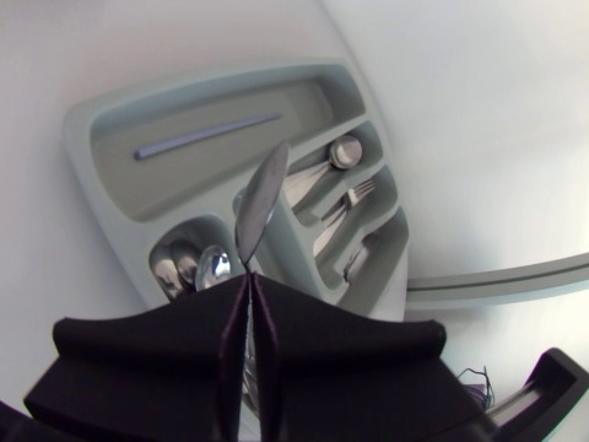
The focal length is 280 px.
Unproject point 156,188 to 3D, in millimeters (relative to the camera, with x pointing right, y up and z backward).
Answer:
(-97, 23, -179)

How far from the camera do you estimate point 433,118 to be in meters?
0.555

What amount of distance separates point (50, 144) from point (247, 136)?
6.89 inches

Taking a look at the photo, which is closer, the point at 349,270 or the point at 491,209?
the point at 349,270

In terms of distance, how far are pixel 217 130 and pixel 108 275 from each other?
0.149 meters

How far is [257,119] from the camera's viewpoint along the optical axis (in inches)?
10.53

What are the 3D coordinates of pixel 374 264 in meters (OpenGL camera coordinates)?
(0.113, -0.061, -0.375)

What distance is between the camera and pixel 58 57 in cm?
11.9

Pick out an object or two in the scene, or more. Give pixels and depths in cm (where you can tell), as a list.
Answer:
- metal spoon (263, 198)
- tray (107, 117): 13.0 cm
- thin lilac stick (168, 144): 18.7 cm

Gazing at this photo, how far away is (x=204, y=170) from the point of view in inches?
8.36

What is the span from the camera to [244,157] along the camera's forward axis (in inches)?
9.78

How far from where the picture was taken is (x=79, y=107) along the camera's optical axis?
4.41 inches

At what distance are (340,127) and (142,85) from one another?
0.208 m

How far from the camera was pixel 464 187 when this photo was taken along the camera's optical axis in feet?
1.988

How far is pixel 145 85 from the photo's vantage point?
14.1 cm

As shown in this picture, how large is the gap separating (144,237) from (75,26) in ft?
0.606

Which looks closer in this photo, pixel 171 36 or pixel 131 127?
pixel 131 127

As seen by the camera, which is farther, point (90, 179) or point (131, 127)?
point (131, 127)
